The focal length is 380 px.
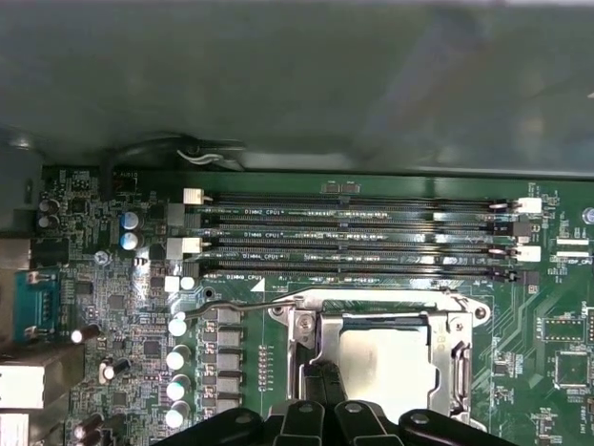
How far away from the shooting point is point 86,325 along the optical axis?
174 millimetres

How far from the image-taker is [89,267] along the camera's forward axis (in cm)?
17.4

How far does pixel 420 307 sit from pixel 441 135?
0.087 meters

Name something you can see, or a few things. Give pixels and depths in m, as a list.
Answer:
- chip (385, 360): 0.167 m

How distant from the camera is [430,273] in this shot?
6.83 inches

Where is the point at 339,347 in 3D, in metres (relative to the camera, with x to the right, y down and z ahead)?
(0.019, 0.055, 0.166)

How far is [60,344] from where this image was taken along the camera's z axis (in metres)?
0.168

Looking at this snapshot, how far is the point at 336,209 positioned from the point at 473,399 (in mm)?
110

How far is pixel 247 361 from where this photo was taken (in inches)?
6.83

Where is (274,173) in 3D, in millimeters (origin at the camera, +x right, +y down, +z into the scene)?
(-10, -23, 172)

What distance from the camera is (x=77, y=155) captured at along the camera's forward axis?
6.10 inches

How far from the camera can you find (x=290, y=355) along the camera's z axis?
0.551 ft

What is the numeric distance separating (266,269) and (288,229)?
21 millimetres

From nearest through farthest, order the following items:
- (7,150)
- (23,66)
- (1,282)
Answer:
(23,66)
(7,150)
(1,282)

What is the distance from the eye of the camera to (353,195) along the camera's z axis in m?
0.174

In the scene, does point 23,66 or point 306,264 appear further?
point 306,264

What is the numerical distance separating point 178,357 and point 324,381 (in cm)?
6.8
